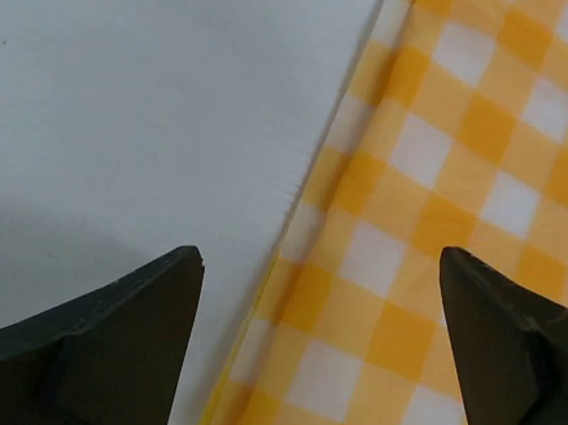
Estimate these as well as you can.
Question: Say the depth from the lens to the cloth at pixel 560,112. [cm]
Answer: Roughly 22.5 centimetres

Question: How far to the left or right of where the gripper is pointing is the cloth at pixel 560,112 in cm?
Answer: 10.2 centimetres right

